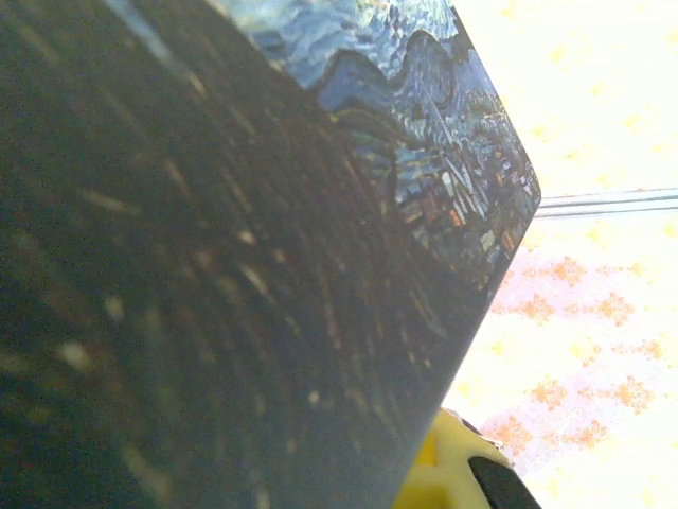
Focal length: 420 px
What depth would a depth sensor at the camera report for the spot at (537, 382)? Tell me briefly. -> Approximately 69.4 centimeters.
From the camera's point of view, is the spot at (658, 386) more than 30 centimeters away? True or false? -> true
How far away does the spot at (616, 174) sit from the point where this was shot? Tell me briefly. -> The camera is 71.3 centimeters from the spot at (616, 174).
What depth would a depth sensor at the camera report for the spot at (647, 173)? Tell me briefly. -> Maybe 70.3 centimeters.
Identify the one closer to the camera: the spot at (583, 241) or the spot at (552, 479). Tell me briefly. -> The spot at (552, 479), by the look of it.
